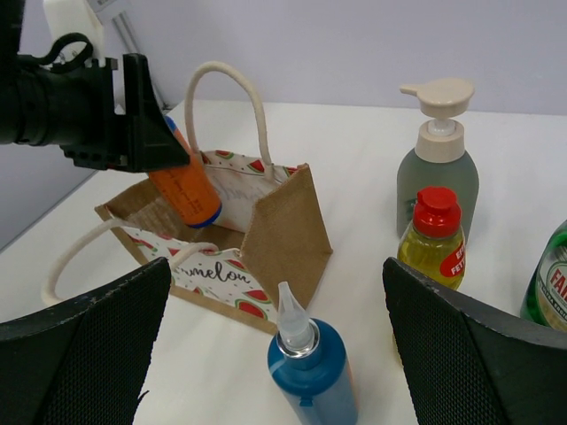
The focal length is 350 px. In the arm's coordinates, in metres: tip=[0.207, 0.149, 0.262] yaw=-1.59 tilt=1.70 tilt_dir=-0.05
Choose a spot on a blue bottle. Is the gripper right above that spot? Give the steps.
Blue bottle: pixel (307, 362)
Spot straight below the gripper: (313, 369)
Gap right in the image ≈ -0.003 m
Gap up in the image ≈ 0.003 m
Image right, in the arm's axes = (cos(yaw), sin(yaw)) = (cos(-1.59), sin(-1.59)) = (-0.019, -1.000)
Image up, in the arm's axes = (-sin(yaw), cos(yaw)) = (1.000, -0.019)
Move = gap right * image right + gap up * image up = -0.003 * (-0.019, -1.000) + 0.003 * (1.000, -0.019) = (0.003, 0.003) m
Goal = tip + move = (0.207, 0.149) + (0.003, 0.003) = (0.210, 0.152) m
Length of the move = sqrt(0.003^2 + 0.003^2) = 0.004 m
Lined up (within 0.02 m)? 0.004 < 0.02, so yes
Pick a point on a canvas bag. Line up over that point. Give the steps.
Canvas bag: pixel (268, 234)
Spot straight below the gripper: (313, 369)
Gap right in the image ≈ -0.037 m
Gap up in the image ≈ 0.142 m
Image right, in the arm's axes = (cos(yaw), sin(yaw)) = (cos(-1.59), sin(-1.59)) = (-0.019, -1.000)
Image up, in the arm's axes = (-sin(yaw), cos(yaw)) = (1.000, -0.019)
Move = gap right * image right + gap up * image up = -0.037 * (-0.019, -1.000) + 0.142 * (1.000, -0.019) = (0.143, 0.034) m
Goal = tip + move = (0.207, 0.149) + (0.143, 0.034) = (0.350, 0.183) m
Length of the move = sqrt(0.143^2 + 0.034^2) = 0.147 m
Lined up already (within 0.02 m)? 0.147 >= 0.02, so no
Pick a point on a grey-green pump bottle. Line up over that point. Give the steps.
Grey-green pump bottle: pixel (439, 161)
Spot straight below the gripper: (313, 369)
Gap right in the image ≈ 0.139 m
Gap up in the image ≈ 0.190 m
Image right, in the arm's axes = (cos(yaw), sin(yaw)) = (cos(-1.59), sin(-1.59)) = (-0.019, -1.000)
Image up, in the arm's axes = (-sin(yaw), cos(yaw)) = (1.000, -0.019)
Move = gap right * image right + gap up * image up = 0.139 * (-0.019, -1.000) + 0.190 * (1.000, -0.019) = (0.187, -0.143) m
Goal = tip + move = (0.207, 0.149) + (0.187, -0.143) = (0.394, 0.006) m
Length of the move = sqrt(0.187^2 + (-0.143)^2) = 0.235 m
Lined up already (within 0.02 m)? 0.235 >= 0.02, so no
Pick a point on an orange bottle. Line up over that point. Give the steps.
Orange bottle: pixel (186, 186)
Spot straight below the gripper: (313, 369)
Gap right in the image ≈ -0.128 m
Gap up in the image ≈ 0.214 m
Image right, in the arm's axes = (cos(yaw), sin(yaw)) = (cos(-1.59), sin(-1.59)) = (-0.019, -1.000)
Image up, in the arm's axes = (-sin(yaw), cos(yaw)) = (1.000, -0.019)
Move = gap right * image right + gap up * image up = -0.128 * (-0.019, -1.000) + 0.214 * (1.000, -0.019) = (0.216, 0.124) m
Goal = tip + move = (0.207, 0.149) + (0.216, 0.124) = (0.423, 0.273) m
Length of the move = sqrt(0.216^2 + 0.124^2) = 0.249 m
Lined up already (within 0.02 m)? 0.249 >= 0.02, so no
